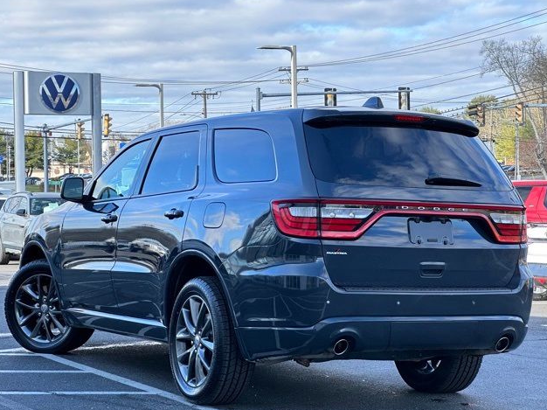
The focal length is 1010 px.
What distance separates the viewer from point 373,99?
671 centimetres

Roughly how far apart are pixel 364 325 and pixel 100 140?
107 ft

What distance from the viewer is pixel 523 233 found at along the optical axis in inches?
250

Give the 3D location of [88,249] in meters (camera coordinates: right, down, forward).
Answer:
(-1.43, 0.34, 7.80)

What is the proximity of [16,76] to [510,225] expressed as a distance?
33531 mm

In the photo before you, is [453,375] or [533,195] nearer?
[453,375]

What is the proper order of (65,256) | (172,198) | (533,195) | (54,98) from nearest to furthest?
(172,198)
(65,256)
(533,195)
(54,98)

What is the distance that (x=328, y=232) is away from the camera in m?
5.67

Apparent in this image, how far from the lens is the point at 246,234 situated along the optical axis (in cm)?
592

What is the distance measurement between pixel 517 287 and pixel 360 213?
3.93 ft

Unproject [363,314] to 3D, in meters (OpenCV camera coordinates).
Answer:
(0.50, 0.61, 5.68)

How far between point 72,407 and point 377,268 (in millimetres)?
2162

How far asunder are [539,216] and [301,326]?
1845 centimetres

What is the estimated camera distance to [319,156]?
591 centimetres

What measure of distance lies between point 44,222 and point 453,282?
402cm

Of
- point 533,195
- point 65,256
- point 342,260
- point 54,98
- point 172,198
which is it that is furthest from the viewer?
point 54,98

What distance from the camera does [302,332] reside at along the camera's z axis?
563 cm

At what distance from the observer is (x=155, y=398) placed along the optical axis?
22.0ft

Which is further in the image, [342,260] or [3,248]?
[3,248]

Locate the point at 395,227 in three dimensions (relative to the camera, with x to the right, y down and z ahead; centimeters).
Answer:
(70, 13, 580)

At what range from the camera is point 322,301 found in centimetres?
560

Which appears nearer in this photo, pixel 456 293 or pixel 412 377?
pixel 456 293

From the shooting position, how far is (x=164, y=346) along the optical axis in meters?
9.20
